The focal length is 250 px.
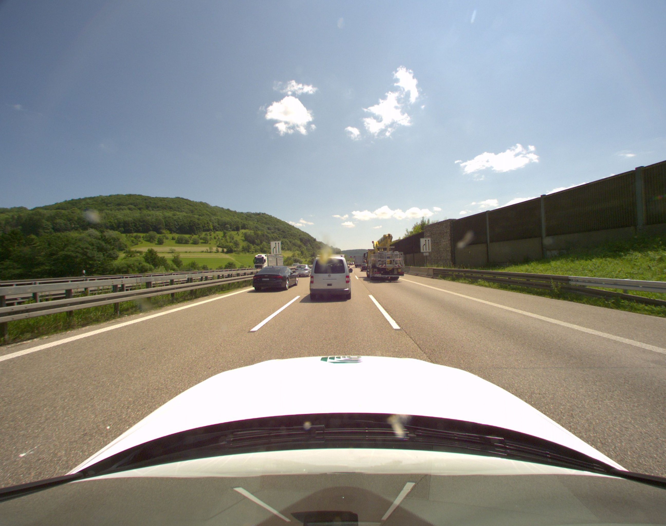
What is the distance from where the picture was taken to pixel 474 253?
2398cm

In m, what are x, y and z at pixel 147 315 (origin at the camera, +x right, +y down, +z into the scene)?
(-5.90, 1.64, 7.72)

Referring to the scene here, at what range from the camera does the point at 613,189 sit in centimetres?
1323

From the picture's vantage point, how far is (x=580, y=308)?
7712 millimetres

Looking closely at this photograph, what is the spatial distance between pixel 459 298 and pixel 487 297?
3.91 ft

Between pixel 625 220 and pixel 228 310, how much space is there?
1932 cm

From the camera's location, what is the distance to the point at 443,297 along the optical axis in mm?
10391

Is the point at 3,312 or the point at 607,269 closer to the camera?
the point at 3,312

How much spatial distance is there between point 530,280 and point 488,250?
11165 millimetres

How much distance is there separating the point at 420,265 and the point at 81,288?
30.5 metres

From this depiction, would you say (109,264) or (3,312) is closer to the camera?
(3,312)

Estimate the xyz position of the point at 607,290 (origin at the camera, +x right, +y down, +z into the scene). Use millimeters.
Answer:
(8919, 942, 8233)

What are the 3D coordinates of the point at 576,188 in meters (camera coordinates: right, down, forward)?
(14.45, -4.34, 15.07)

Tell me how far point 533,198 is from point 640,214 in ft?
19.9

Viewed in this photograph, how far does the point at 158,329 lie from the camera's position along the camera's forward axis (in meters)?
5.92

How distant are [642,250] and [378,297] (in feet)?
39.2

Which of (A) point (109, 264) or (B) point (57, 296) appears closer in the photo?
(B) point (57, 296)

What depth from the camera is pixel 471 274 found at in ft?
55.9

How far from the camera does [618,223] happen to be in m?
13.1

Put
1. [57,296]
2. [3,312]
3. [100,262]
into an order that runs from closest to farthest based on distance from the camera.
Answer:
1. [3,312]
2. [57,296]
3. [100,262]

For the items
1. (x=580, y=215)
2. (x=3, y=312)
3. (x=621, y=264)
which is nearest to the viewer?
(x=3, y=312)

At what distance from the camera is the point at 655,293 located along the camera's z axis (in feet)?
23.7

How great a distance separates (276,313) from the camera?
7525 mm
